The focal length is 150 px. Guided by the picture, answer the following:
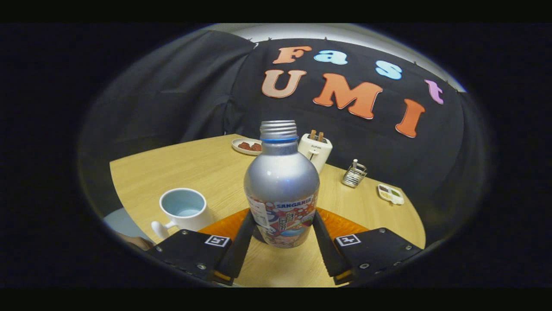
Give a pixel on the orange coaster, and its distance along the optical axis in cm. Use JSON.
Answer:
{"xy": [345, 226], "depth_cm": 9.0}

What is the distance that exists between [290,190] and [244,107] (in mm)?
1099

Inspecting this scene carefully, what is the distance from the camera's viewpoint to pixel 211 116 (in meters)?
1.016

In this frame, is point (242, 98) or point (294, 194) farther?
point (242, 98)

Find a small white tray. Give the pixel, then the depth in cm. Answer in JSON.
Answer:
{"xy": [390, 194], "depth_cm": 45.2}

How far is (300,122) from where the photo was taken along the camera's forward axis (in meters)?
0.818

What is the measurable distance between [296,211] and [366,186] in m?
0.551

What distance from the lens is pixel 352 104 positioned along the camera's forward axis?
640 mm

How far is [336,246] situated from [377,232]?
1.21 inches

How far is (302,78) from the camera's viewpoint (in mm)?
700

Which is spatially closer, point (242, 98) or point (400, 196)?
point (400, 196)

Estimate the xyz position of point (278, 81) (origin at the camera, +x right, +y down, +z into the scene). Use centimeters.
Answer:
(-5.7, -67.9, 77.9)

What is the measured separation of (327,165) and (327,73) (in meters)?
0.698

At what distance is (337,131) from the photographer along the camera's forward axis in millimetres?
735

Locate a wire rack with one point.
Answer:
[354, 173]

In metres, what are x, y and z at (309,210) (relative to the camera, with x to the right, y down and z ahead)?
(0.016, 0.045, 0.097)

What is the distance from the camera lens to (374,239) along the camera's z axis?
0.183 feet

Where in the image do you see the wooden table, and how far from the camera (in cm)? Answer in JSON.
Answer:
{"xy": [194, 166], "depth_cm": 39.1}

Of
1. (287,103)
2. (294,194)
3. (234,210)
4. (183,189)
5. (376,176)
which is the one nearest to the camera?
(294,194)

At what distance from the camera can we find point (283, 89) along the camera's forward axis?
787 millimetres

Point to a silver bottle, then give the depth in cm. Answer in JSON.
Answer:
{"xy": [281, 181], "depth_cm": 8.0}

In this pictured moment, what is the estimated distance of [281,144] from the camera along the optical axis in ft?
0.269

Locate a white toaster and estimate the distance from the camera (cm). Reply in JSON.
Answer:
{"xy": [315, 150], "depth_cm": 47.9}
